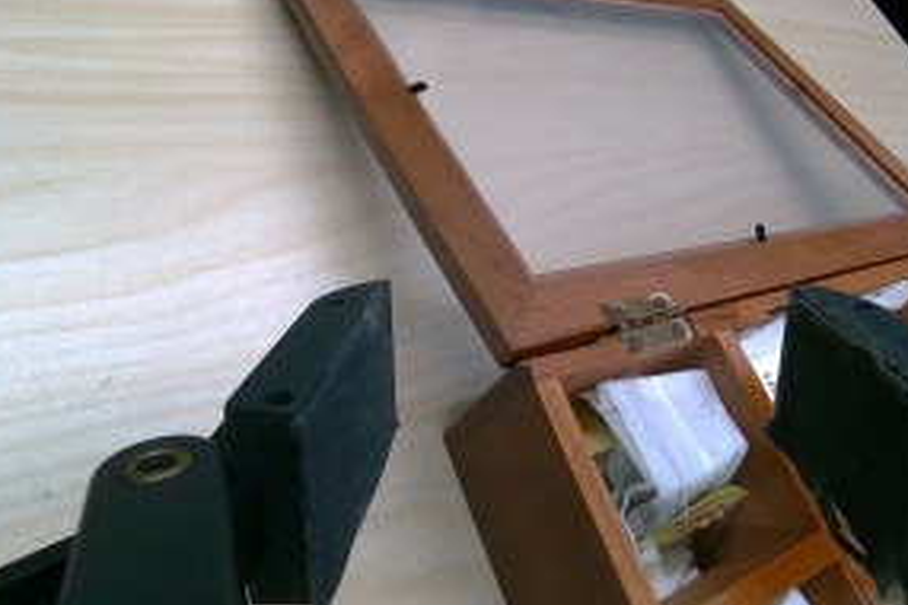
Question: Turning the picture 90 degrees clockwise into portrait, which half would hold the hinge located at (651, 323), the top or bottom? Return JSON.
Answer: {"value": "bottom"}

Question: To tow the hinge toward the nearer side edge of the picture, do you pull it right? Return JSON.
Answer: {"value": "yes"}

